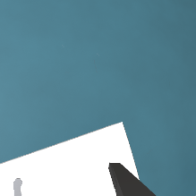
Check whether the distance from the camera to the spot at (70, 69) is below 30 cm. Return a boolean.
true
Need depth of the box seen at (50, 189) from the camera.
13.8 cm
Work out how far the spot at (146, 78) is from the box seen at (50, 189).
14.9 cm
